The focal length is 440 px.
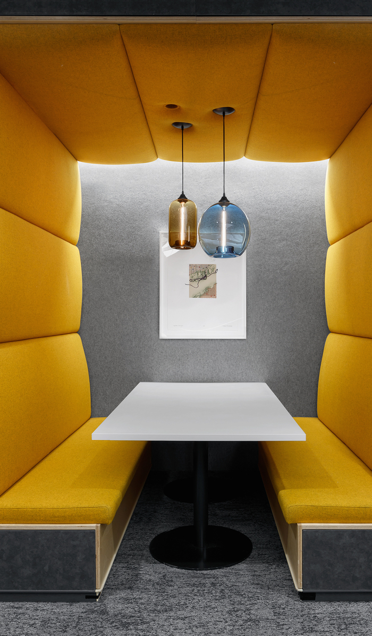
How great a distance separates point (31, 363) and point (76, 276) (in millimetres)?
1064

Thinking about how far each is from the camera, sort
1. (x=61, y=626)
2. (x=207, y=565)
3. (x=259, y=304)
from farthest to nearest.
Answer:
(x=259, y=304)
(x=207, y=565)
(x=61, y=626)

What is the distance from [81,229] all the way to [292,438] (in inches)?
95.1

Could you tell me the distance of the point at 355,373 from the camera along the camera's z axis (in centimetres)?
254

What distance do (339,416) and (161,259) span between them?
1.74 metres

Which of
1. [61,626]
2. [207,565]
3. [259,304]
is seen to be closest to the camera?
[61,626]

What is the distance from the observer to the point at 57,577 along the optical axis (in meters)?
1.90

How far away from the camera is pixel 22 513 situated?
1883 mm

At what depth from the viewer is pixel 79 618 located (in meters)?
1.84

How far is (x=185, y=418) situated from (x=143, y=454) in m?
1.12

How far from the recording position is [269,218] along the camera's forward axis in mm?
3471

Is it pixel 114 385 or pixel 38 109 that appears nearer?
pixel 38 109

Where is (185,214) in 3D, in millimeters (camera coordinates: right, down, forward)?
(-2, -614, 2590)

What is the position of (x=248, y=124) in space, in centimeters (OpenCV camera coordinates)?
(39, -120, 272)

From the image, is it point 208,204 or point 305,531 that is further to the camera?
point 208,204

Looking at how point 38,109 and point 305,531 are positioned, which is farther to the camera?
point 38,109

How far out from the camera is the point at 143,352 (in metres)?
3.48

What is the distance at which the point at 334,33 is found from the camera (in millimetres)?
1818

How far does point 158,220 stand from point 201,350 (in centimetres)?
109

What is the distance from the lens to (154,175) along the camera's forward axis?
11.5 feet

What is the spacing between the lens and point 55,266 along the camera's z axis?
2820 millimetres

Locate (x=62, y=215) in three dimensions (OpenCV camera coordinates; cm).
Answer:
(-83, -69, 296)

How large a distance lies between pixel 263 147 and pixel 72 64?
1.43 metres
